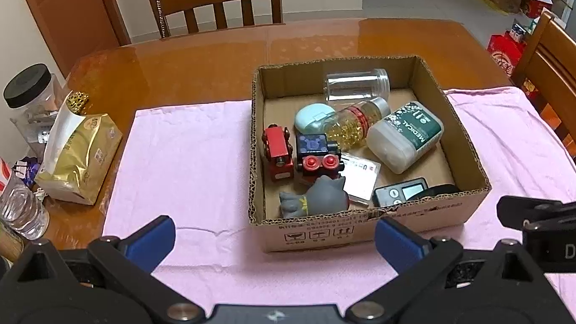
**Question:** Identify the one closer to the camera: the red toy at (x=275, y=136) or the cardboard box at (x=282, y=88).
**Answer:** The red toy.

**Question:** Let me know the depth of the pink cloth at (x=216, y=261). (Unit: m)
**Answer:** ~0.330 meters.

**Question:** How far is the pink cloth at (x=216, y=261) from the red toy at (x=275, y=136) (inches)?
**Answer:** ~6.2 inches.

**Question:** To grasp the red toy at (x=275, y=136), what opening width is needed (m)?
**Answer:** ~0.031 meters.

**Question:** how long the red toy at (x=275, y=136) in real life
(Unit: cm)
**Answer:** ~6.4 centimeters.

